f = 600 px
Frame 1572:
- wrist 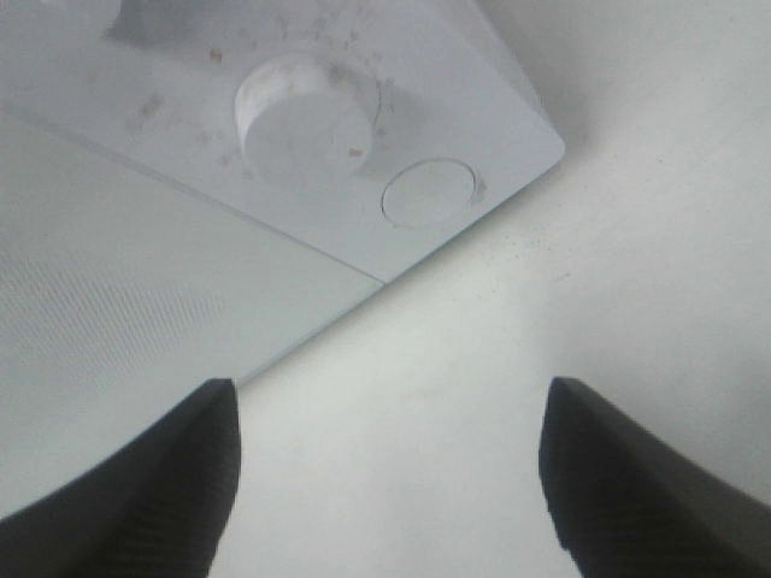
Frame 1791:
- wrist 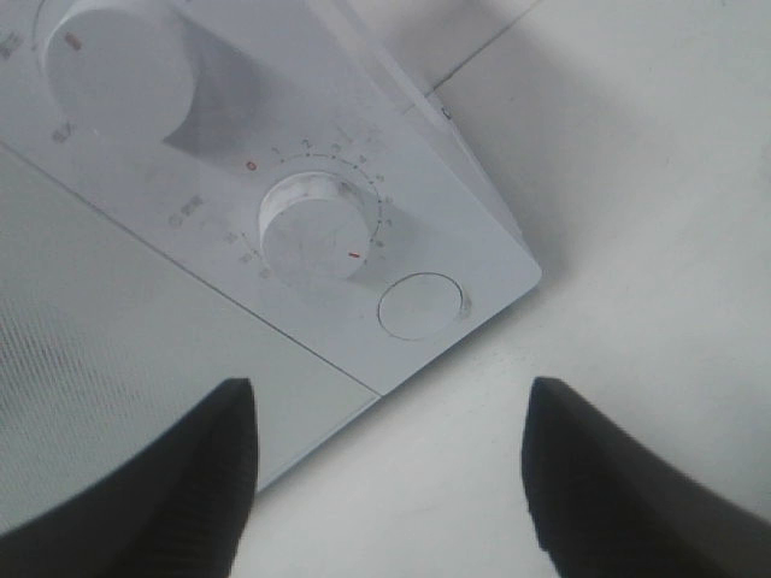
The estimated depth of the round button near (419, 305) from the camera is 0.243 m.
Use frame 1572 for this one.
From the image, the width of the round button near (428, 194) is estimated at 0.036 m.
